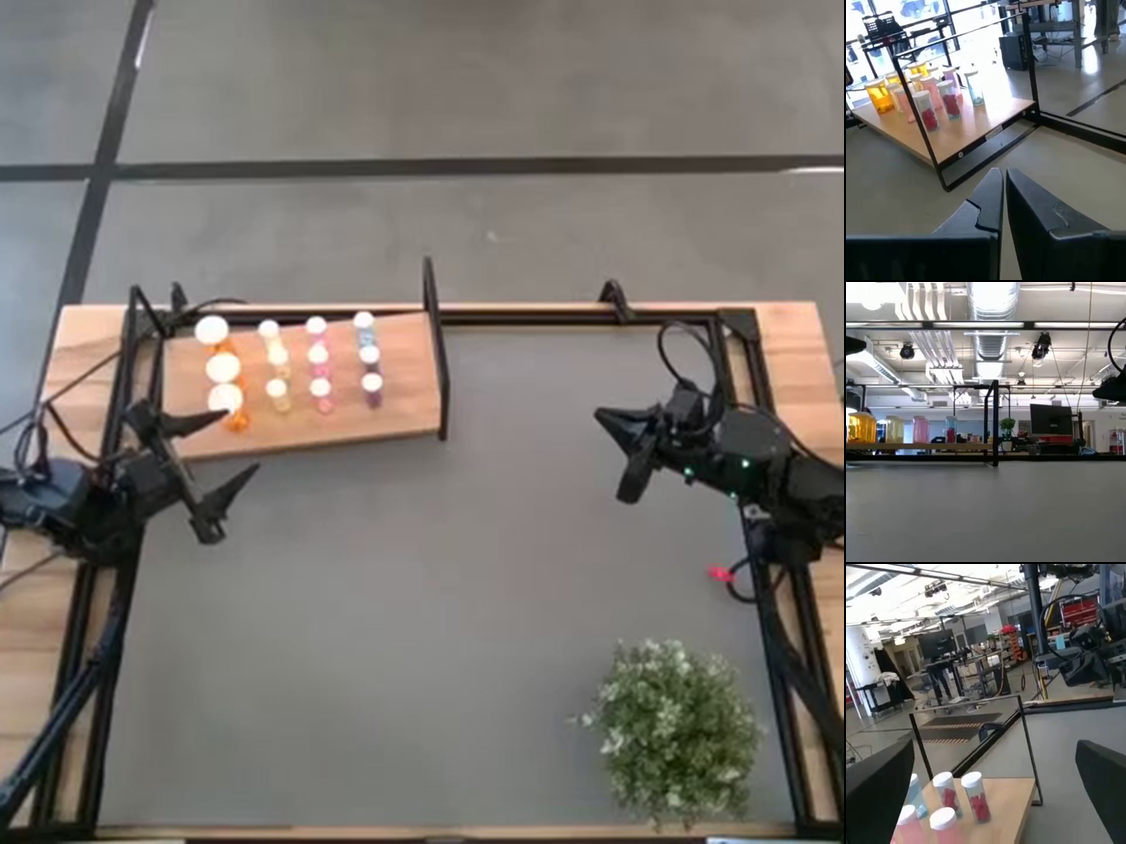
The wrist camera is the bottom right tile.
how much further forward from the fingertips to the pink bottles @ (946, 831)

9.7 cm.

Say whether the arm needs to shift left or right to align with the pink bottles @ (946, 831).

Left.

